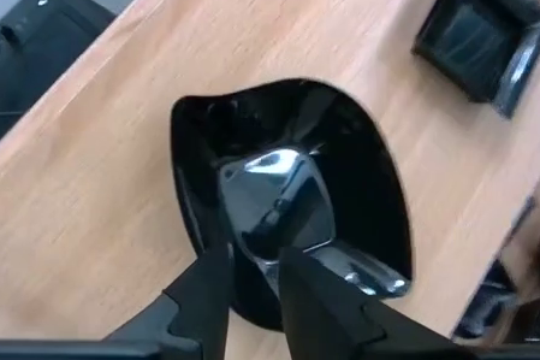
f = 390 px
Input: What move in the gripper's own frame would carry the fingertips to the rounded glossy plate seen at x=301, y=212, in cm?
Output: 1.7 centimetres to the right, 0.2 centimetres up and 3.5 centimetres forward in the hand's frame.
